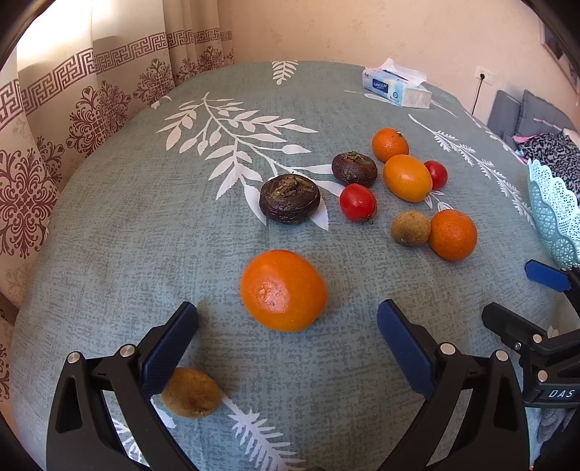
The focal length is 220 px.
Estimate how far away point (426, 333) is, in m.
0.072
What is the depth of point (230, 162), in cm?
20.0
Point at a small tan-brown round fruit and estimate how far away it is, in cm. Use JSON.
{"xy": [411, 226], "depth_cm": 12.9}
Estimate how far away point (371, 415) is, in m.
0.079
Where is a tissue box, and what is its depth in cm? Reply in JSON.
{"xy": [381, 82], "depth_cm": 32.6}
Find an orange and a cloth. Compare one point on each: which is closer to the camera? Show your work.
Orange: at (282, 290), depth ≈ 9.1 cm
Cloth: at (158, 223), depth ≈ 15.2 cm
Depths: 9.1 < 15.2
Closer to the camera: orange
